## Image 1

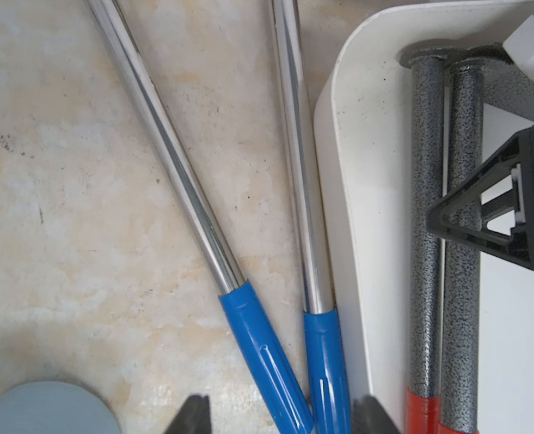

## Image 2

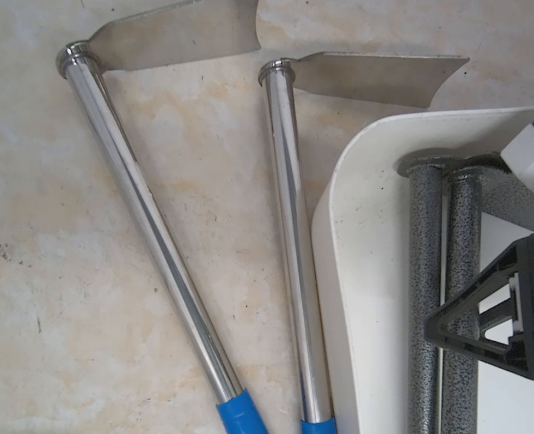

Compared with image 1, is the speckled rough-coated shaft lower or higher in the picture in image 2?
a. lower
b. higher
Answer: a
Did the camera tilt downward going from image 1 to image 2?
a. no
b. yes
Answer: a
